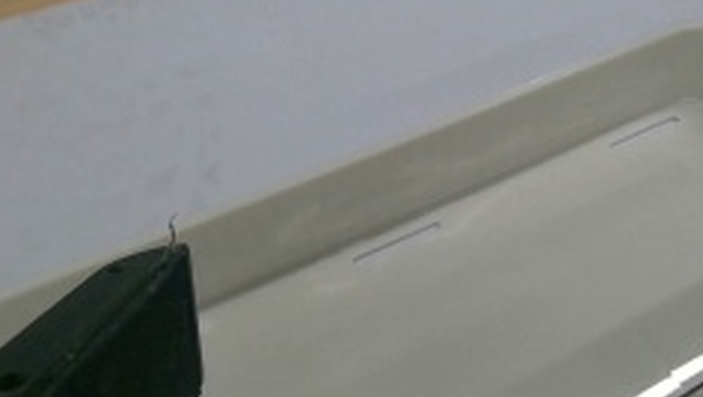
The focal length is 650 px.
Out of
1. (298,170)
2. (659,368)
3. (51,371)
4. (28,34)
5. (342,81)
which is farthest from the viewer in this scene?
(28,34)

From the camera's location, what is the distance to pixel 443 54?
1.012 feet

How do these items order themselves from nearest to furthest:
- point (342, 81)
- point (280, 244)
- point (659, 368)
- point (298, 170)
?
point (659, 368), point (280, 244), point (298, 170), point (342, 81)

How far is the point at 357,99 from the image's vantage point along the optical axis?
294mm

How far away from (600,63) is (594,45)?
7.1 centimetres

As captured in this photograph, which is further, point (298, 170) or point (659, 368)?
point (298, 170)

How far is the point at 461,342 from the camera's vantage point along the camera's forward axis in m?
0.209

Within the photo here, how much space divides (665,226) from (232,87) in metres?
0.198

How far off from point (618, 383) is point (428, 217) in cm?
9.0

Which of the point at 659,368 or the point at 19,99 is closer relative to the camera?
the point at 659,368

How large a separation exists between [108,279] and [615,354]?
0.547ft

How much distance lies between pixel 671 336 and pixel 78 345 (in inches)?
7.41

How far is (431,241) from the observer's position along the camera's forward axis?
0.236 metres

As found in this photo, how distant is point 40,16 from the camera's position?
1.187 ft

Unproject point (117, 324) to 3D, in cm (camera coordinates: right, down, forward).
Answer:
(-2.6, 1.4, 7.5)

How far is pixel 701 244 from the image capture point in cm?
22.1

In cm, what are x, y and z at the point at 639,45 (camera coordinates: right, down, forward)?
(11.1, -5.9, 24.1)

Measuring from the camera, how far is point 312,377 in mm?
208

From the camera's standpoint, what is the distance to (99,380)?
0.072 meters

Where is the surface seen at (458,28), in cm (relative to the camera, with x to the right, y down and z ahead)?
(5.4, -8.4, 32.1)

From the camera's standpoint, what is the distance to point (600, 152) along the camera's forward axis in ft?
0.835

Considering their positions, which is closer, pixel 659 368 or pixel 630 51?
pixel 659 368

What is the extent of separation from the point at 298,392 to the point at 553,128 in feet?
0.456
